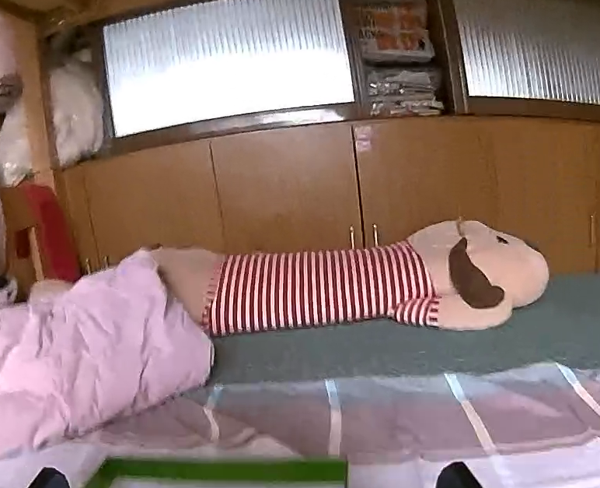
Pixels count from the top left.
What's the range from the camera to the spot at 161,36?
130 centimetres
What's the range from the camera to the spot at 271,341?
101 centimetres
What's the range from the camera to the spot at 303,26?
130 centimetres
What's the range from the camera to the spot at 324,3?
129 centimetres
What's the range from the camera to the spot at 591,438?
51 centimetres
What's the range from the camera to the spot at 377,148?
128 centimetres
